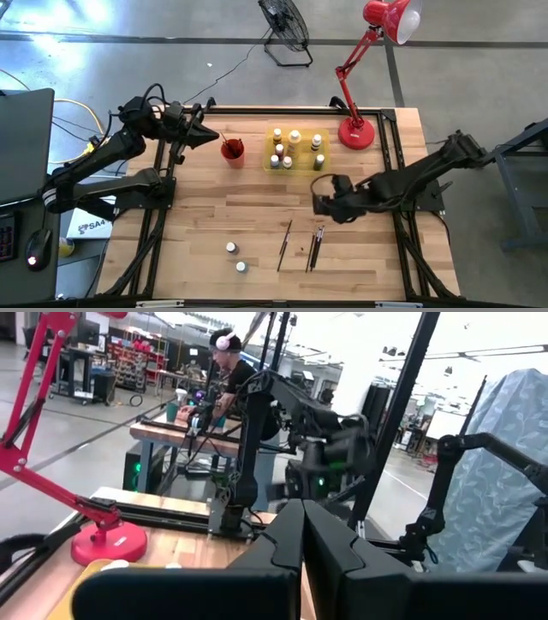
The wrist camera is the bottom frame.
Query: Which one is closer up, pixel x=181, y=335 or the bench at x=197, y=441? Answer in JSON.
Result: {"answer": "bench at x=197, y=441"}
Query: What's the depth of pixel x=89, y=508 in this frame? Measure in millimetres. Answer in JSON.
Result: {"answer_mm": 549}
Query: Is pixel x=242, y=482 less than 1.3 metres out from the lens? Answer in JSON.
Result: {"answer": true}
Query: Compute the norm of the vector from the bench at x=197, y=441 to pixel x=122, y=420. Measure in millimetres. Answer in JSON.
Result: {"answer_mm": 3556}
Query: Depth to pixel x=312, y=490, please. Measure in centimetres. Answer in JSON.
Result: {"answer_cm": 48}
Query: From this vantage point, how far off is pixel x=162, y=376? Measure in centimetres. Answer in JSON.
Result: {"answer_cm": 520}
